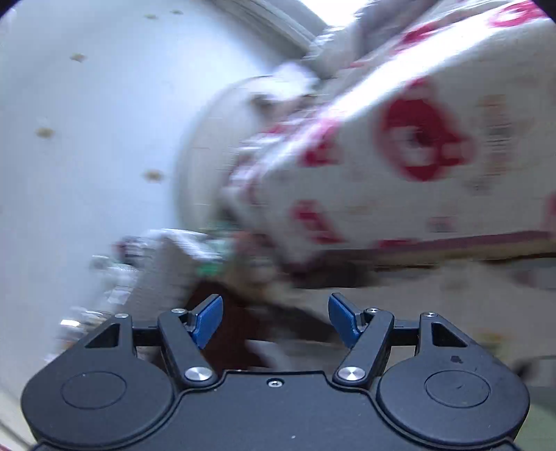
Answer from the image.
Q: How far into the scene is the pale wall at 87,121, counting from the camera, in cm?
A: Roughly 121cm from the viewpoint.
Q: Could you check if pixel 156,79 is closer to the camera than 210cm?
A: yes
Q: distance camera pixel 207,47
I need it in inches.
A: Pixel 207,47 sits about 61in away.
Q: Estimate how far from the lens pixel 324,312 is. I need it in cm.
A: Approximately 93cm.
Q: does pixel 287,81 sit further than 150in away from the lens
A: no
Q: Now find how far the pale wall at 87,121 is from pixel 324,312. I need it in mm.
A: About 1757mm apart.
